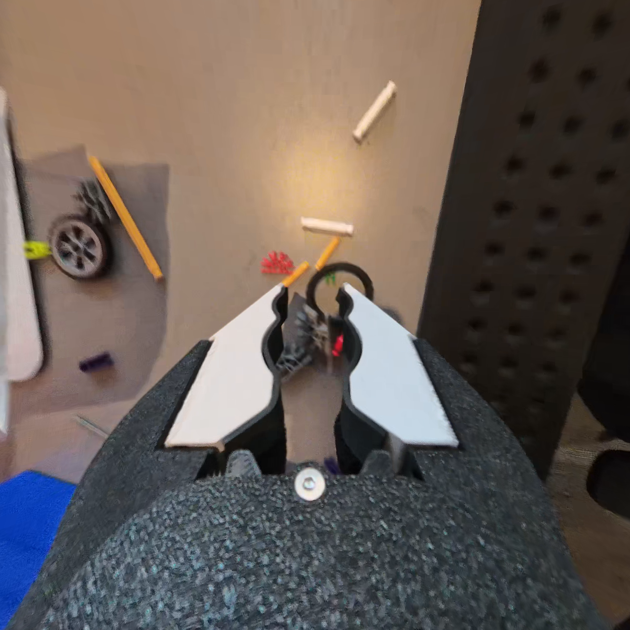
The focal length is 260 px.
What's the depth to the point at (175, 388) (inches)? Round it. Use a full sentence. The camera is separated from the point at (175, 388) by 3 inches.
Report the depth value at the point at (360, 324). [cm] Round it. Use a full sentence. The range from the camera to the point at (360, 324) is 10 centimetres.
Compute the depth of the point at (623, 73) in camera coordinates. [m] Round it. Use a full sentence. In this image, the depth of the point at (623, 73) is roughly 0.13 metres.
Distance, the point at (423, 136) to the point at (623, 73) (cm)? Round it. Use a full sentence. Taking depth into account, the point at (423, 136) and the point at (623, 73) are 9 centimetres apart.
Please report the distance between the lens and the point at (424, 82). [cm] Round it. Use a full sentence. The point at (424, 82) sits 15 centimetres from the camera.
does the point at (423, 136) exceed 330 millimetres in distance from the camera no
